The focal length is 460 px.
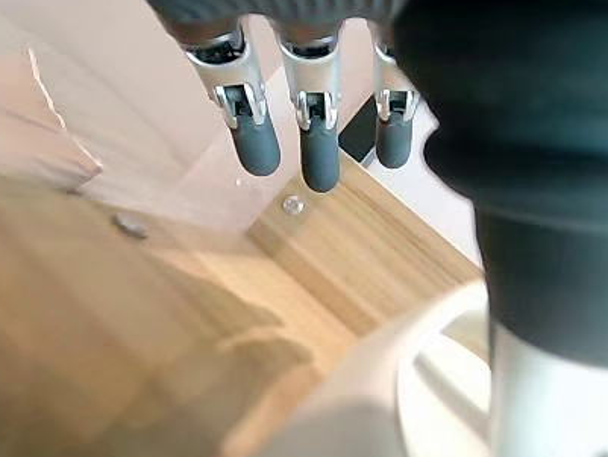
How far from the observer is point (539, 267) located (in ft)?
0.207

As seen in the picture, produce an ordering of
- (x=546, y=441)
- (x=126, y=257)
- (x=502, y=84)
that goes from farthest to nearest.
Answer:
1. (x=126, y=257)
2. (x=546, y=441)
3. (x=502, y=84)

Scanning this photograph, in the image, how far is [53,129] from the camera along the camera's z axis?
812mm

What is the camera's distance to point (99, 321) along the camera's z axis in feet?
0.287

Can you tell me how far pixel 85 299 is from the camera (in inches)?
3.54

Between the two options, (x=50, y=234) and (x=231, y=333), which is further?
(x=231, y=333)

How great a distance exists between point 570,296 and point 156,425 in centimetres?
6.9

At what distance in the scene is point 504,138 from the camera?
5.5cm

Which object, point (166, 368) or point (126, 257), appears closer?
point (166, 368)

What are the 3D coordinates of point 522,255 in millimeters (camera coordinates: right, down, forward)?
(32, 4, 64)

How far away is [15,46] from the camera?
35.09 inches

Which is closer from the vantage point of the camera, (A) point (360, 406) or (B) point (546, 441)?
(B) point (546, 441)

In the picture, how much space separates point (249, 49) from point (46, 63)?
3.056ft

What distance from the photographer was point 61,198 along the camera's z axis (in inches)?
4.46

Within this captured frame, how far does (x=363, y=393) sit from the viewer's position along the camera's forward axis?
0.128 m

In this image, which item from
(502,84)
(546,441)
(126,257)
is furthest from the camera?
(126,257)

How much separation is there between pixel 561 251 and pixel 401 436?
8.0 cm

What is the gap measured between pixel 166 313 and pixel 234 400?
0.025m

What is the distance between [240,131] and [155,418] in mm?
90

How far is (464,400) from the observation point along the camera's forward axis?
0.558ft

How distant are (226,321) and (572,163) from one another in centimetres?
10.4

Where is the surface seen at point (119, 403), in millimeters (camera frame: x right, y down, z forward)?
(-28, 27, 74)

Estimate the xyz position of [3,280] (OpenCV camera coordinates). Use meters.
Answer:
(-0.047, 0.008, 0.078)
